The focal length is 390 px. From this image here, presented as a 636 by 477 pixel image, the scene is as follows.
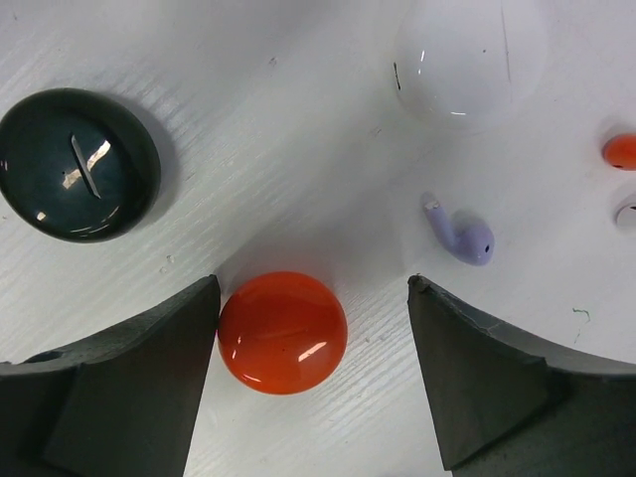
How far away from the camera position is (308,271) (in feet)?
0.501

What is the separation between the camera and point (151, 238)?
14.3 cm

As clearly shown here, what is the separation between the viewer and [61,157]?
115 mm

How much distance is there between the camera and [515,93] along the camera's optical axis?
4.87 inches

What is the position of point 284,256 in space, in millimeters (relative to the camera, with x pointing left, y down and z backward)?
(13, 7, -150)

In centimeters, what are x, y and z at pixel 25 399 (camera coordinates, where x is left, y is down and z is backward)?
(3.9, 2.1, -5.1)

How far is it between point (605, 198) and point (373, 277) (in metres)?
0.100

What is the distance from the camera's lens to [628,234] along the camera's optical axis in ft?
0.524

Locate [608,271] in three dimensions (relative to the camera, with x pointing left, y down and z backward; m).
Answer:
(-0.126, 0.014, -0.166)

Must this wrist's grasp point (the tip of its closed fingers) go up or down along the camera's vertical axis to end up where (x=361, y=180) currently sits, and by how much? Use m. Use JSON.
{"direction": "up", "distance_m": 0.039}

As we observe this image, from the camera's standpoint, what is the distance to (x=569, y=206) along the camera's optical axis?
0.155 m

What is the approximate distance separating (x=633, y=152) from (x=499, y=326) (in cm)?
10.2

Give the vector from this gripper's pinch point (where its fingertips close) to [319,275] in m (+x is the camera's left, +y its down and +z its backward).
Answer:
(-0.002, -0.003, -0.004)

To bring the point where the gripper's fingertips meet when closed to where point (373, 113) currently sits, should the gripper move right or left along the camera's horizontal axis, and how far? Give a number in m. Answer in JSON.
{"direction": "right", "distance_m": 0.021}

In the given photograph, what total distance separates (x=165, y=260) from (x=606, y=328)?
19.4cm

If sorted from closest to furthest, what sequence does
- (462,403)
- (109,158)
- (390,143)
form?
(462,403) < (109,158) < (390,143)

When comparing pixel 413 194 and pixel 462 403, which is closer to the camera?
pixel 462 403

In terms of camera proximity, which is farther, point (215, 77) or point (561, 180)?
point (561, 180)

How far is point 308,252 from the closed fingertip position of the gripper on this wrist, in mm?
12

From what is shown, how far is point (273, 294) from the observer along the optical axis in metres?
0.138

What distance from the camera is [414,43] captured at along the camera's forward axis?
11.8cm

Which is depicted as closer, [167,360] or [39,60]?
[167,360]

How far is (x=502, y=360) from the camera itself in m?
0.074

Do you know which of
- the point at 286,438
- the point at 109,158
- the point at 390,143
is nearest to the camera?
the point at 109,158

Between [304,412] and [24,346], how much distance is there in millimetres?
117

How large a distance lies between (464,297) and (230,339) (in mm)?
97

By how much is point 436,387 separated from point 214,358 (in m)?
0.091
